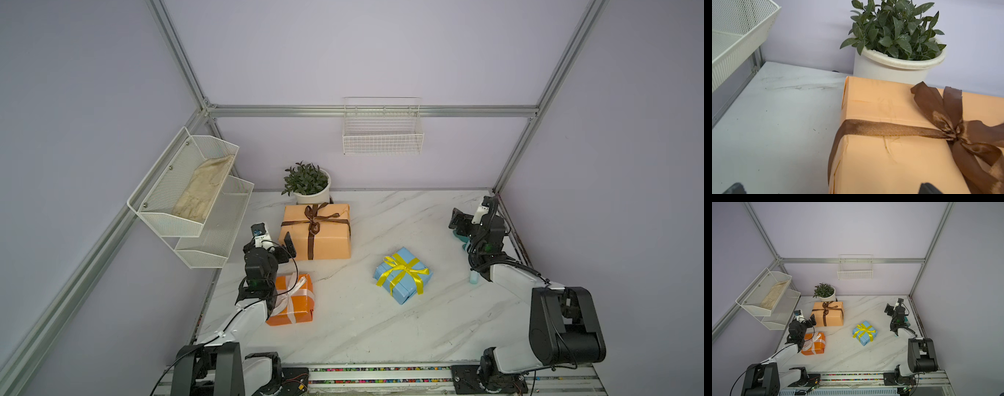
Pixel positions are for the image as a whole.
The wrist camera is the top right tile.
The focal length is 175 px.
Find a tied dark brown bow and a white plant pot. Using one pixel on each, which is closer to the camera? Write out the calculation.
Tied dark brown bow: pixel (958, 134), depth ≈ 16.3 cm
White plant pot: pixel (893, 70), depth ≈ 27.2 cm
Depths: 16.3 < 27.2
Answer: tied dark brown bow
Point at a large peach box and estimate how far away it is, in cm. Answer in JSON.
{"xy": [900, 169], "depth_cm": 14.1}
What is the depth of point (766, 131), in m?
0.325
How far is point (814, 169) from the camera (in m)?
0.279
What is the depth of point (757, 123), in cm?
33.7
